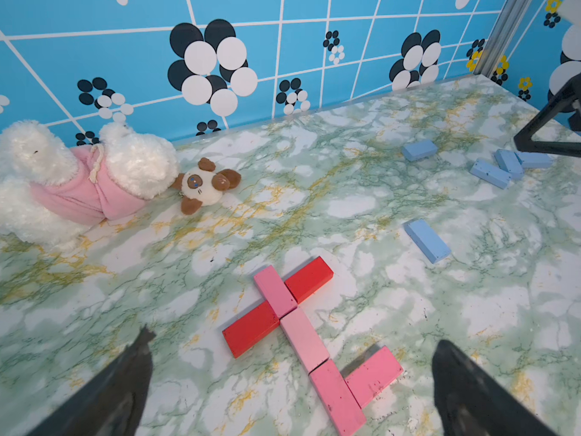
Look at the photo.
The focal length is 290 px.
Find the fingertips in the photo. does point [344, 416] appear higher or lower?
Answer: lower
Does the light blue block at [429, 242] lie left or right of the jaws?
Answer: right
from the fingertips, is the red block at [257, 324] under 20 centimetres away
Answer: no
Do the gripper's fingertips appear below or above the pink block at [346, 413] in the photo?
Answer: above
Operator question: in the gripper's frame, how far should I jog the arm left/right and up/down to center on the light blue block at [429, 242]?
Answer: right by 20.4 centimetres, then down by 16.0 centimetres
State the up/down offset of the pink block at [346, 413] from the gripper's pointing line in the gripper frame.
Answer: down by 22.7 centimetres
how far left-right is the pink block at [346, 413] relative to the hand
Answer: right by 5.9 centimetres
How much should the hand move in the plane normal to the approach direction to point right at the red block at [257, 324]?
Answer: left by 3.4 centimetres, then down by 19.6 centimetres
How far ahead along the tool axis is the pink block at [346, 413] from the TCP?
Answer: roughly 10.1 centimetres
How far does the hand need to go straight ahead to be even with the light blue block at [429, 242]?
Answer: roughly 27.7 centimetres
